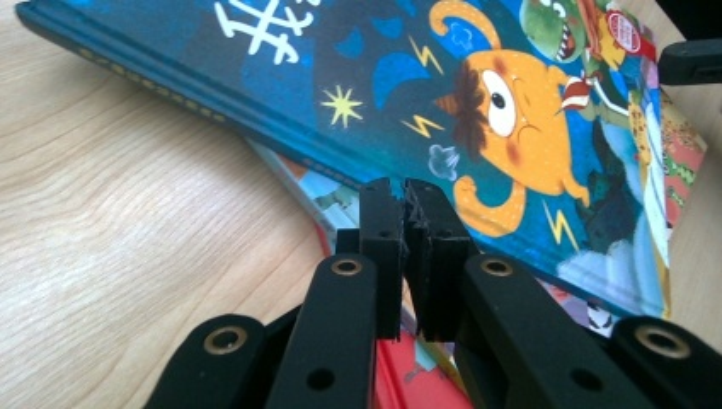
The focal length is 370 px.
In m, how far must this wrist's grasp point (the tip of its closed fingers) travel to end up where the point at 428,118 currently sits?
0.064

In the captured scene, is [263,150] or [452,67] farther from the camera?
[452,67]

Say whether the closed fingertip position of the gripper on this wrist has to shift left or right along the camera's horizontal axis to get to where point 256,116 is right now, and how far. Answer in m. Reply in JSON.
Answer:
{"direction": "left", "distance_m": 0.047}

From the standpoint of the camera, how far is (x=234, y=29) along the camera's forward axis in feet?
0.452

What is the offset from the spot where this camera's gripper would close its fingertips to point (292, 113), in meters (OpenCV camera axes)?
(-0.035, -0.035, 0.024)

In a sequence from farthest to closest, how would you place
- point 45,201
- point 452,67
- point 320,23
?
1. point 452,67
2. point 320,23
3. point 45,201

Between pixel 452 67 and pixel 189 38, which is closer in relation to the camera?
pixel 189 38

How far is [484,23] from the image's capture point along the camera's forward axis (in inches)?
7.58

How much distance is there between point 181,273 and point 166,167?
0.133 feet

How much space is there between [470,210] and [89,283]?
0.460 ft

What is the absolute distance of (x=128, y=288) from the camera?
124 mm

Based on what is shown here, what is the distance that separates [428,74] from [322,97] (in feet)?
0.177

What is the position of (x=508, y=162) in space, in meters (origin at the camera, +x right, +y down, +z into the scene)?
(0.068, -0.019, 0.169)

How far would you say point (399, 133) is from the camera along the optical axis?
150mm

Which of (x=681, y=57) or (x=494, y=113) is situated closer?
(x=494, y=113)

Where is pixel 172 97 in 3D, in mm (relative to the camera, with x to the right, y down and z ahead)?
(-66, -37, 128)

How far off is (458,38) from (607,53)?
120 millimetres

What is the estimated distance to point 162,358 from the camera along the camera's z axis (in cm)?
12.2

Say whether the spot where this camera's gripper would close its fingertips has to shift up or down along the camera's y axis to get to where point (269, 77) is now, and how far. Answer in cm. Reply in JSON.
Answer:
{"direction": "up", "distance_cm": 4.9}

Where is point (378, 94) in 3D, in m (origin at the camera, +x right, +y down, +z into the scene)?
(0.007, -0.045, 0.153)

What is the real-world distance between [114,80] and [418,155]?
12.2 centimetres

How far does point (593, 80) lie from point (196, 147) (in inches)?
8.69

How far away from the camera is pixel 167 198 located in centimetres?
13.7

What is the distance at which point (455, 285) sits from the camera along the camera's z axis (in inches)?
3.19

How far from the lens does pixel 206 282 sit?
13.4 cm

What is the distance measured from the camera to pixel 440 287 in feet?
0.266

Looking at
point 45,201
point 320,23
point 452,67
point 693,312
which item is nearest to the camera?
point 45,201
